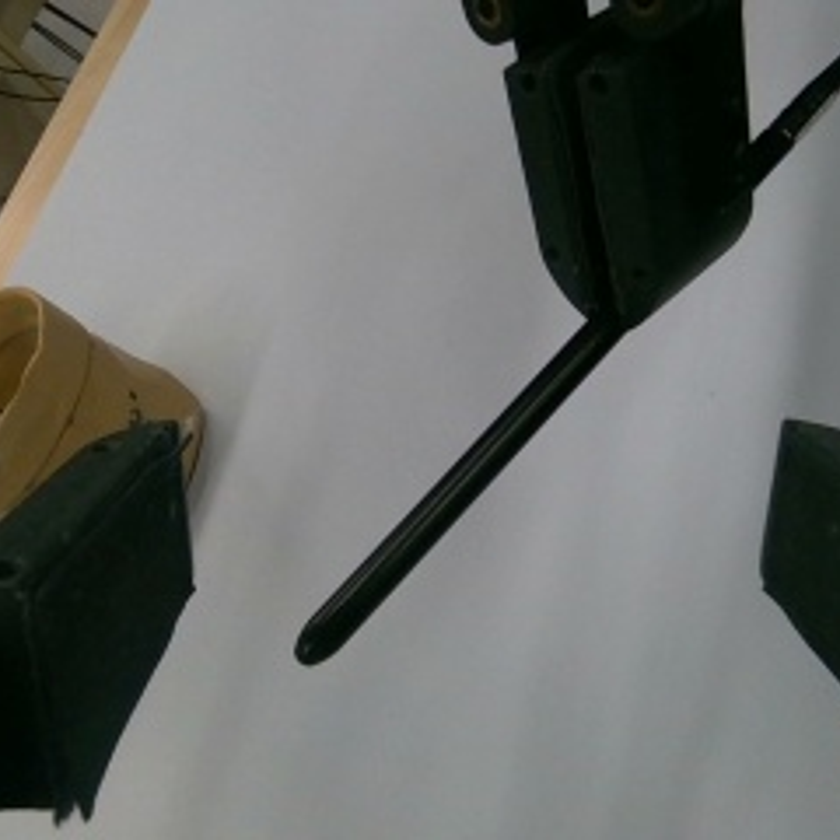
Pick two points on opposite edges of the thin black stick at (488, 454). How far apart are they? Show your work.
Real size ≈ 6.7 cm
Opposite edges: (300, 661), (607, 325)
Apparent size = √((607 − 300)² + (661 − 325)²) = 455 px
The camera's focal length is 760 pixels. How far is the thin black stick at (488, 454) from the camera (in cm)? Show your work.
Depth = focal length × real size / apparent size = 760 × 6.7 / 455 = 11.2 cm
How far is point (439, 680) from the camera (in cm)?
20.7
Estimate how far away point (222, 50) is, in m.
0.42
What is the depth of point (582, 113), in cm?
9.7
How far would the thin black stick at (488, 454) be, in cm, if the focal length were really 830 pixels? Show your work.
Depth = focal length × real size / apparent size = 830 × 6.7 / 455 = 12.2 cm
